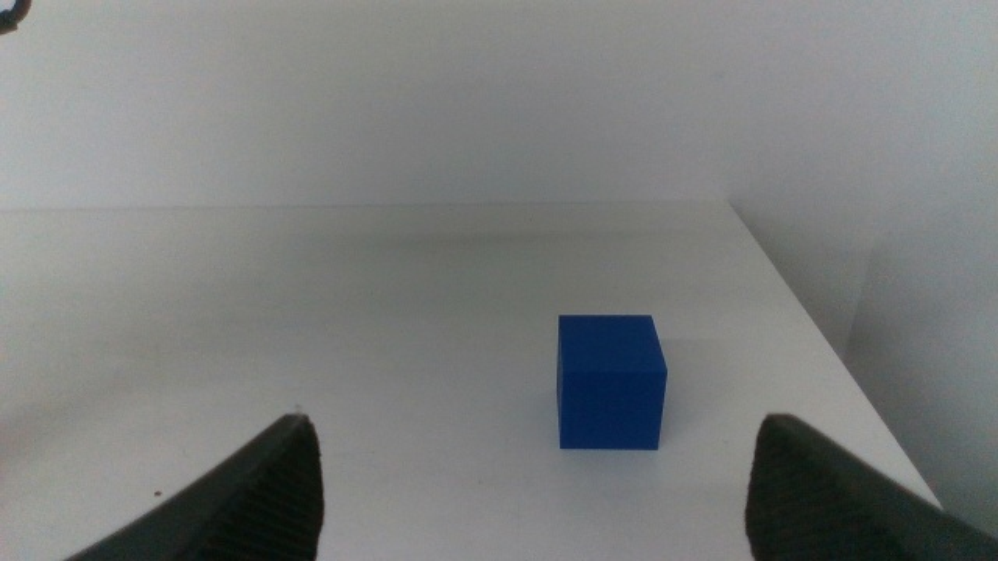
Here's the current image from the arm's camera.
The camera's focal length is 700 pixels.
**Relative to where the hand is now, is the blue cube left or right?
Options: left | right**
right

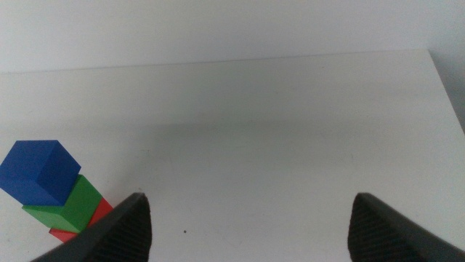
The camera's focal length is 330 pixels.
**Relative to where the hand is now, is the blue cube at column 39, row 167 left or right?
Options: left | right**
left

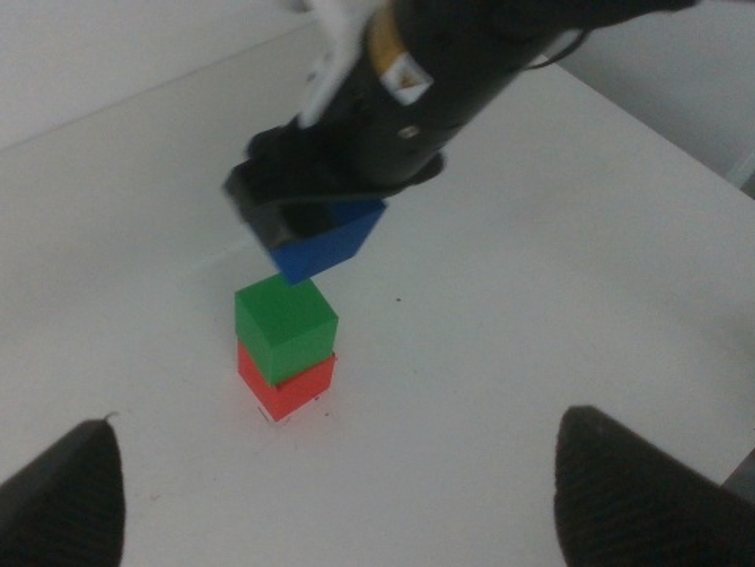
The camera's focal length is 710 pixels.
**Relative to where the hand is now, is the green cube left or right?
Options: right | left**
left

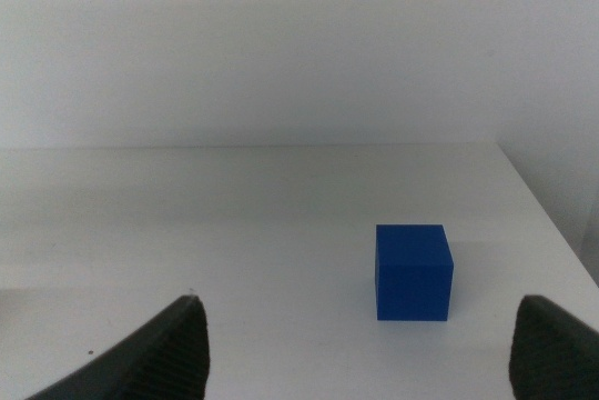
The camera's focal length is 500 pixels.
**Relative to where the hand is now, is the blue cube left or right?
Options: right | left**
right

